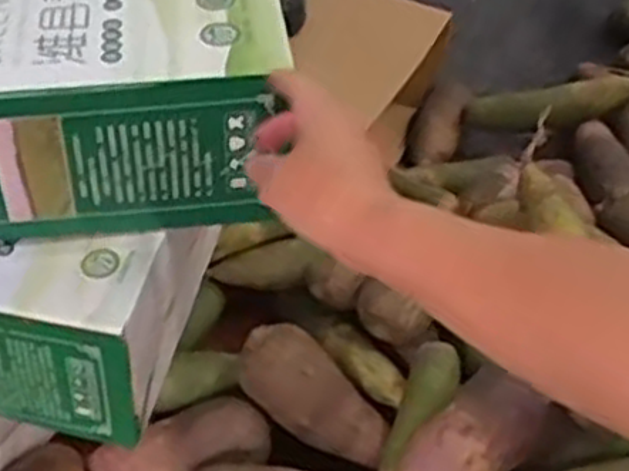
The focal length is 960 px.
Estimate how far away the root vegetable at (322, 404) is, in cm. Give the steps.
Edges: (248, 336), (378, 461)
Real size ≈ 16.3 cm
Size in pixels = sqrt((378 - 248)^2 + (461 - 336)^2) = 180 px
Depth = focal length * real size / size in pixels = 960 * 16.3 / 180 = 86.9 cm
